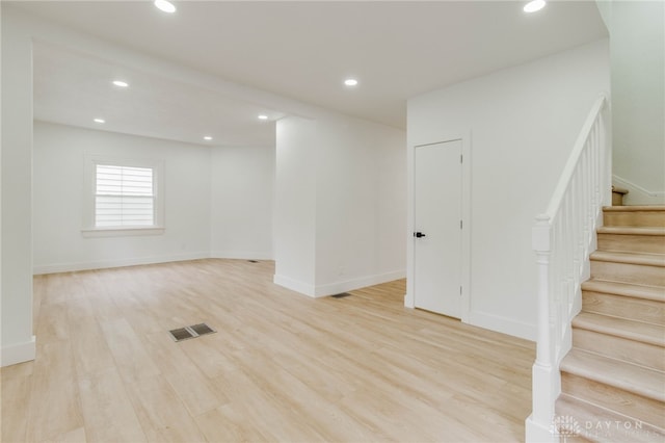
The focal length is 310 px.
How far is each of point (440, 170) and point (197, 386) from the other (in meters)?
3.31

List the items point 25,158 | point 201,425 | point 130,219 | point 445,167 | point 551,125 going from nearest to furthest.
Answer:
point 201,425, point 25,158, point 551,125, point 445,167, point 130,219

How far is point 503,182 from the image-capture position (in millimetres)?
3205

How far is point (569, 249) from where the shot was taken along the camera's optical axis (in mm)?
2029

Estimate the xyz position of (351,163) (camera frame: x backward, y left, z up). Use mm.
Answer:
(-4887, -308, 924)

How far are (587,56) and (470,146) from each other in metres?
1.20

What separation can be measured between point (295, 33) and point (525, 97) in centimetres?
233

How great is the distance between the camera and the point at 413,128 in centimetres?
402

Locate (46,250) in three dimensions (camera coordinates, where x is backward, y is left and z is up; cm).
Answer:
(-563, 528, -53)

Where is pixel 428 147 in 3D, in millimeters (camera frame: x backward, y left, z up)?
(-3859, -1216, 940)

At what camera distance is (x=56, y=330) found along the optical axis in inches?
123

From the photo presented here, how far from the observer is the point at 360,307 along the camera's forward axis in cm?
401

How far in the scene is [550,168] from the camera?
2902 mm

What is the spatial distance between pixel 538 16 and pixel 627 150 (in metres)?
2.12

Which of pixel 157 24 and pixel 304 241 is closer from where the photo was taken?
pixel 157 24

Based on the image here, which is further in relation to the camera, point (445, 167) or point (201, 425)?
point (445, 167)

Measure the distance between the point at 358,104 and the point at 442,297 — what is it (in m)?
2.83

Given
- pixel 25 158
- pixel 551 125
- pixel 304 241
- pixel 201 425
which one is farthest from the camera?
pixel 304 241

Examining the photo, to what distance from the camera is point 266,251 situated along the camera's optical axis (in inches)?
297

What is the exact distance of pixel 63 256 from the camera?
5.82 metres

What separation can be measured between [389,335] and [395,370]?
2.32 ft

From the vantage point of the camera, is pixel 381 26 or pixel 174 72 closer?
pixel 381 26

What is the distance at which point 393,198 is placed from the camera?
5426 mm
